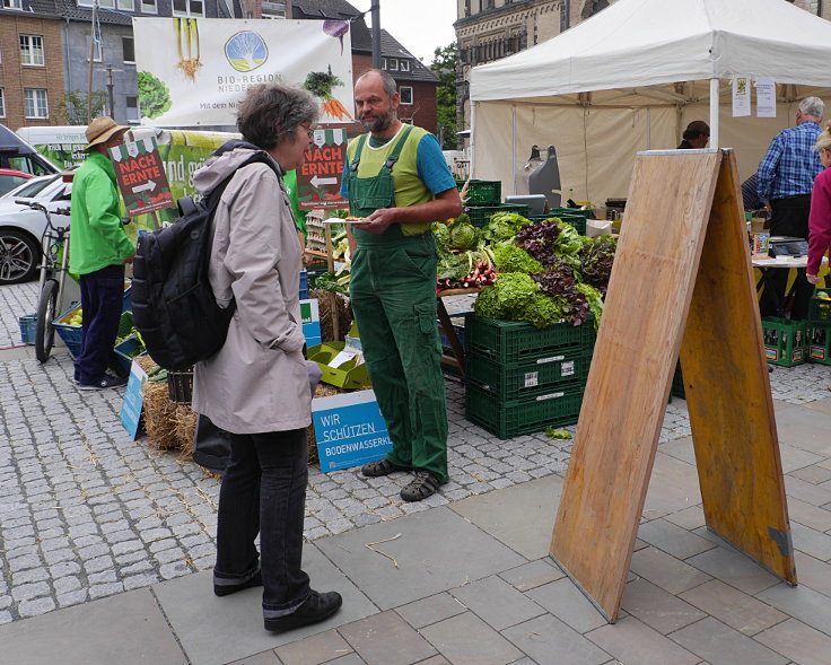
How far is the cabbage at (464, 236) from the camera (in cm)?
586.7
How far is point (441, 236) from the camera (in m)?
5.85
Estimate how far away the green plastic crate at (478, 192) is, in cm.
661.3
